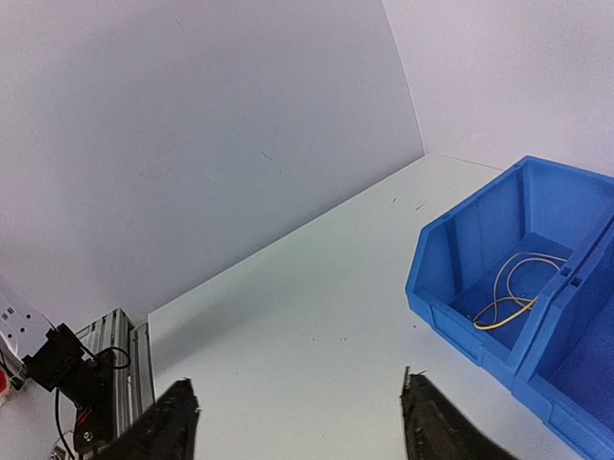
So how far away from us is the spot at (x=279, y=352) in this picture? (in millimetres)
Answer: Its depth is about 393 mm.
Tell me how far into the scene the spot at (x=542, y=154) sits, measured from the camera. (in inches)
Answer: 17.5 in or so.
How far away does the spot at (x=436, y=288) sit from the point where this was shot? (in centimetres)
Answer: About 33.6 cm from the camera.
